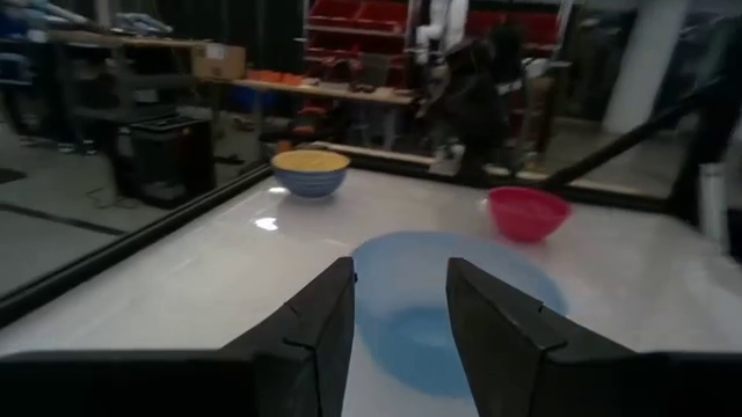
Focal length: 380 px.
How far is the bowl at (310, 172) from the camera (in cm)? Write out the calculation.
Actual span ≈ 10.7 cm
Edge pixels: (275, 173), (346, 173)
Span in the image = 346 − 275 = 71 px
Distance from the camera = focal length × actual span ÷ span in the image = 380 × 10.7 ÷ 71 = 57.3 cm
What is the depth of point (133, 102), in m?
3.103
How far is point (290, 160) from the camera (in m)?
0.631
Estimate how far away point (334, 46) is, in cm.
358.5
